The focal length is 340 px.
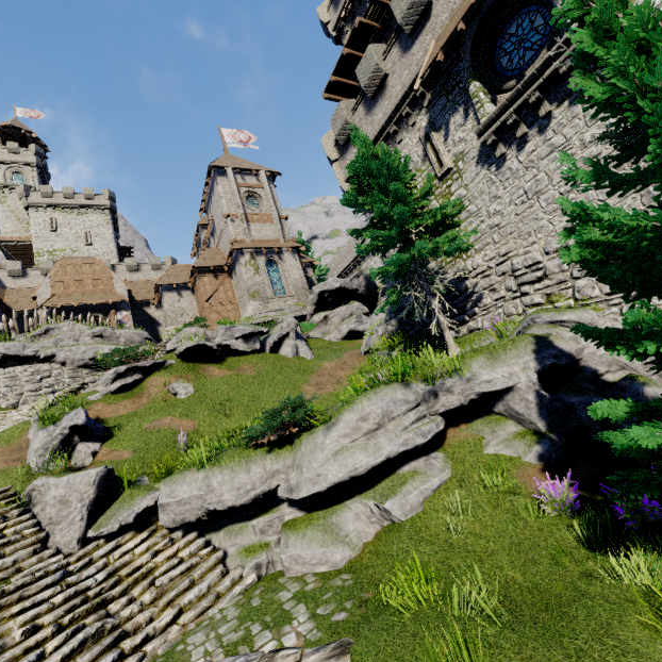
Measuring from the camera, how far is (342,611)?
513cm

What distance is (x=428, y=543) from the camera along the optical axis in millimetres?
5828

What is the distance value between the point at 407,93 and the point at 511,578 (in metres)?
18.0

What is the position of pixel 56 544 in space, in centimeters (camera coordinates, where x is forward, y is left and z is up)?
(819, 668, -519)

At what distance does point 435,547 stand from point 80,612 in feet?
21.7

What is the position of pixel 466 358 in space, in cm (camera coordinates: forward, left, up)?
(815, -322, -65)

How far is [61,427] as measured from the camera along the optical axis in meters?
11.1

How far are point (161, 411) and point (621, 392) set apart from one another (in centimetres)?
1464

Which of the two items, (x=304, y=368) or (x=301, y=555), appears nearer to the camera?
(x=301, y=555)

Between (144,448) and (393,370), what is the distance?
9.05m

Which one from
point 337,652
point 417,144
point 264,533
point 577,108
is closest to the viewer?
point 337,652

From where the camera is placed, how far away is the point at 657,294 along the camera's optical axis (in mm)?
3495

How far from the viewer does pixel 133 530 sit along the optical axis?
835 centimetres

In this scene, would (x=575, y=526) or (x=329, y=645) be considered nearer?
(x=329, y=645)

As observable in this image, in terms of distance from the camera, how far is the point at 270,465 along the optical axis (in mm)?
7988

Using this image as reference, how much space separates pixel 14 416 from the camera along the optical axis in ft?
49.5

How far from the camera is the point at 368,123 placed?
59.2ft

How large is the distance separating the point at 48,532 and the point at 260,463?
225 inches

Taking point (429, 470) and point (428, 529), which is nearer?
point (428, 529)

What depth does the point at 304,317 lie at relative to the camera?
92.0 feet

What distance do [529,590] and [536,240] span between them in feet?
37.0

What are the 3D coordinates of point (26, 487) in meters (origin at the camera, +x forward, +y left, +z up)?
(9.80, 8.90, -4.58)

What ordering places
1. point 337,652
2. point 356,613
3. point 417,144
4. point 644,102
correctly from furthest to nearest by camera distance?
1. point 417,144
2. point 356,613
3. point 337,652
4. point 644,102
